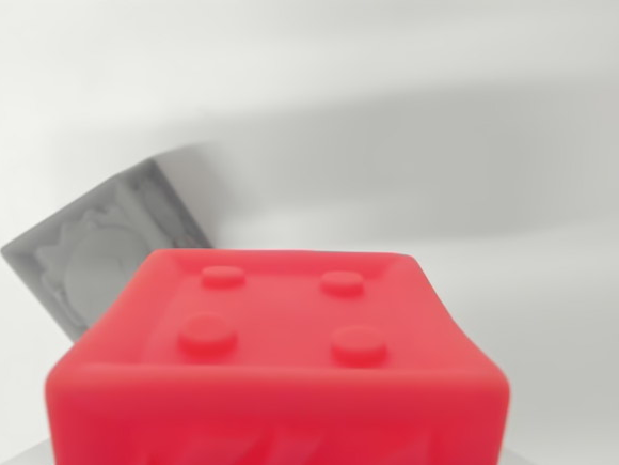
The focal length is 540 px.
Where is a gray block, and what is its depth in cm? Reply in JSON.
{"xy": [77, 259], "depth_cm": 20.5}
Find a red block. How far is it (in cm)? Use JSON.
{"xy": [248, 382], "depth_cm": 6.6}
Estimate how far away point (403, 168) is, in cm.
24.6
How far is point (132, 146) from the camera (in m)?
0.244
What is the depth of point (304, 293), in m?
0.090
